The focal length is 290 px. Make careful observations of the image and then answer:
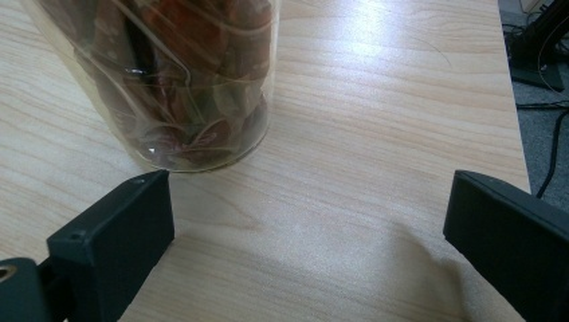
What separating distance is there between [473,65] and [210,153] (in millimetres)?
146

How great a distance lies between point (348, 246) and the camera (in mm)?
102

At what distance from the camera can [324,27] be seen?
162 millimetres

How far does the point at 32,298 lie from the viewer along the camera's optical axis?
0.152 feet

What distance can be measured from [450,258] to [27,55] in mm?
200

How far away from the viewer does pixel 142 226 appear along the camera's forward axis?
0.068 meters

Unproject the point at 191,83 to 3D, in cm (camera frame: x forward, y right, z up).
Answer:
(7.4, -2.4, 2.0)

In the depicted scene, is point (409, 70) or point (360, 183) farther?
point (409, 70)

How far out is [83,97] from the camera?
12.6 cm

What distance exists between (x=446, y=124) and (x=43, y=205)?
165 millimetres

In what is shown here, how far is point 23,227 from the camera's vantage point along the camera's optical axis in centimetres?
9.7

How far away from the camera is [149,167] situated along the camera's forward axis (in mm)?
111

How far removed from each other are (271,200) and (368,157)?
0.146 feet

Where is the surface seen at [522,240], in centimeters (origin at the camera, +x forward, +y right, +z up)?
(6.4, 5.3, -1.8)

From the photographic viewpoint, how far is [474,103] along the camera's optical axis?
5.54 inches

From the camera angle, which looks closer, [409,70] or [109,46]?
[109,46]

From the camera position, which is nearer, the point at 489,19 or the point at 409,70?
the point at 409,70
